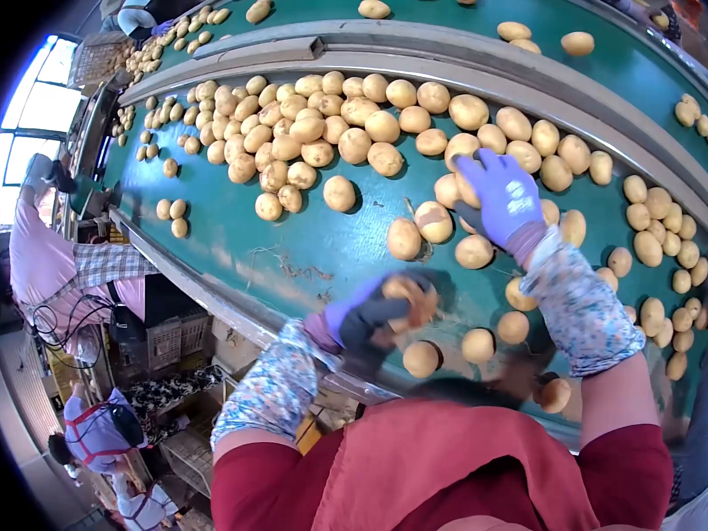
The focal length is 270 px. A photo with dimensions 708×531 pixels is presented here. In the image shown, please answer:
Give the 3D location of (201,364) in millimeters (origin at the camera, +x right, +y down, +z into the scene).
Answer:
(-1183, 721, 1730)

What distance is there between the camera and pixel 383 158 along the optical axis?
40.1cm

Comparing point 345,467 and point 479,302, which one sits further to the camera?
point 479,302

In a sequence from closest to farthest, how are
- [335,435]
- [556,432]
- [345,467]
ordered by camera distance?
[345,467]
[335,435]
[556,432]

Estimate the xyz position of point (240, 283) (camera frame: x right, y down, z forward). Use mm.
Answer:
(-248, 36, 553)

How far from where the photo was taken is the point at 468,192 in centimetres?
32.3

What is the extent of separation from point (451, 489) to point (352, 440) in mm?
115

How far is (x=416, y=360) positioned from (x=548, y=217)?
11.60 inches

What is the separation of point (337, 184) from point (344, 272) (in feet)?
0.50

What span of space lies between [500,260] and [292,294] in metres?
0.38

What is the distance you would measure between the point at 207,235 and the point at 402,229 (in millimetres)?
484

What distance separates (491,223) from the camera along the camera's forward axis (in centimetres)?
29.2

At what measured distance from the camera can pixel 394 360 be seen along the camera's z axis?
44.0 centimetres

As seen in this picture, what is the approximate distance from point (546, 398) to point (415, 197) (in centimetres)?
40.8

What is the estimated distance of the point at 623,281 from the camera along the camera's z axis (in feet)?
0.90

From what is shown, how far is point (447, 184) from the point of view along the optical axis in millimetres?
368

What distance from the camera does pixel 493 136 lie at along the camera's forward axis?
343 millimetres

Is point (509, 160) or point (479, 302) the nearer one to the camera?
point (509, 160)

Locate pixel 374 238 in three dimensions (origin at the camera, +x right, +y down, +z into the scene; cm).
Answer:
(3.4, -4.6, 45.6)

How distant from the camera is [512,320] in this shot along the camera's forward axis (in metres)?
0.35

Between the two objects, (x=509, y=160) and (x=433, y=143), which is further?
(x=433, y=143)

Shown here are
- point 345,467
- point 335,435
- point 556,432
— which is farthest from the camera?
point 556,432

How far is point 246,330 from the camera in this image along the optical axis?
492 mm
